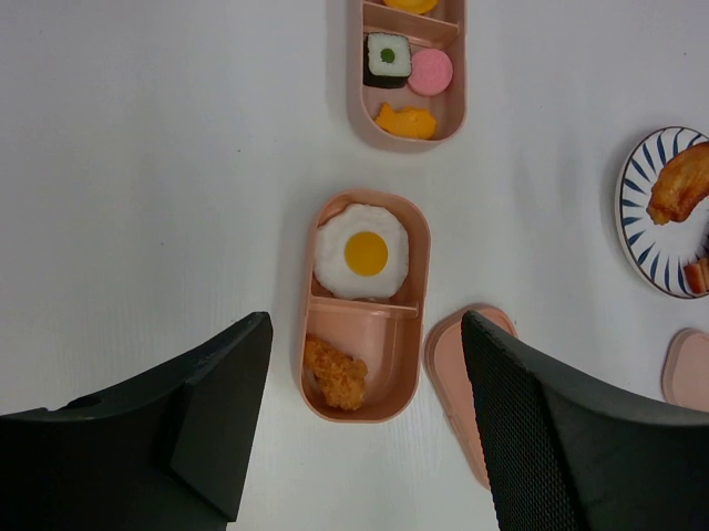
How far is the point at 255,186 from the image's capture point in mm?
371

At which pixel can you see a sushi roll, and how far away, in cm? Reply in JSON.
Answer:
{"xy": [388, 58], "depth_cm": 38.1}

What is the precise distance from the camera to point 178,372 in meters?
0.093

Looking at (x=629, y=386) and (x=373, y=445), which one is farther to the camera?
(x=629, y=386)

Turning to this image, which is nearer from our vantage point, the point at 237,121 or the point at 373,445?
the point at 237,121

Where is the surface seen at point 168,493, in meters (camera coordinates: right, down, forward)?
(-0.034, 0.041, 0.077)

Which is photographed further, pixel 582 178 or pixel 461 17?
pixel 582 178

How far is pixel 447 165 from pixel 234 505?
373mm

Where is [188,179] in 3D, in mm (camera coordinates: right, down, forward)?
(-141, -71, 356)

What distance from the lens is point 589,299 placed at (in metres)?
0.472

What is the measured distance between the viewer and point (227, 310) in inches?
14.21

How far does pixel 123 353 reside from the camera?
0.337 meters

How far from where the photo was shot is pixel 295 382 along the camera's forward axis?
37.5cm

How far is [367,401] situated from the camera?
379 mm

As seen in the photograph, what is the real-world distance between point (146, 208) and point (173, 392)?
30.5 centimetres

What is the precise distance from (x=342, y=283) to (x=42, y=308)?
0.232m

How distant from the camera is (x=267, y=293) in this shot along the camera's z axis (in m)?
0.371

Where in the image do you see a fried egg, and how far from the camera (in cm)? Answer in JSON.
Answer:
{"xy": [365, 252], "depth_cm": 38.3}

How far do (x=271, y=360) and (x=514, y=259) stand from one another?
0.262m
